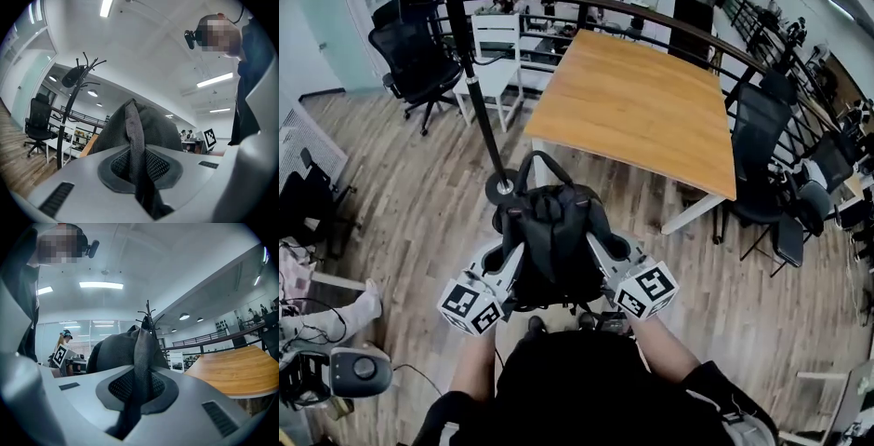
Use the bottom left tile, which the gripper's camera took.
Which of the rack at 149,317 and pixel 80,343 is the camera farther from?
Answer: pixel 80,343
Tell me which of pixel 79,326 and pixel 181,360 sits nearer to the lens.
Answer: pixel 181,360
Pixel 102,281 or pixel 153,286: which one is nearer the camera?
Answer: pixel 102,281
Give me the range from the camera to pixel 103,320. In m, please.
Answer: 2.31 m
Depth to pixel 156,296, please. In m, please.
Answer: 2.14 m
